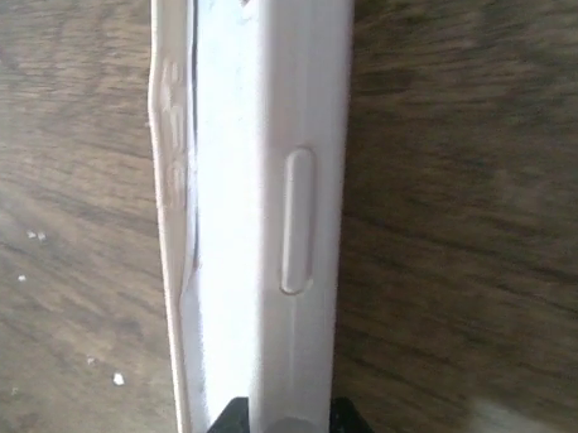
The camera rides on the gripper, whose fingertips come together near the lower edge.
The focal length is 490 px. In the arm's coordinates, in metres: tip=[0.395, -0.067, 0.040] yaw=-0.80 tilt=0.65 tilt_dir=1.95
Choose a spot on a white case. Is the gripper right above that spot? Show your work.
White case: at (274, 147)
Spot straight below the gripper: (350, 379)
Gap right in the picture ≈ 0.016 m (measured parallel to the ground, though from here the point appears left of the landing spot)
Gap up in the picture ≈ 0.053 m
Picture right, in the arm's axes = (cos(yaw), sin(yaw)) = (cos(-0.80), sin(-0.80)) = (0.697, -0.717)
Picture up, in the arm's axes = (-sin(yaw), cos(yaw)) = (0.717, 0.697)
Move = gap right × picture right + gap up × picture up = 0.016 × (0.697, -0.717) + 0.053 × (0.717, 0.697) = (0.049, 0.025) m
Target = tip + move = (0.395, -0.067) + (0.049, 0.025) = (0.444, -0.042) m
Distance to move = √(0.049² + 0.025²) = 0.055 m
Lined up (within 0.02 m)? 0.055 ≥ 0.02, so no
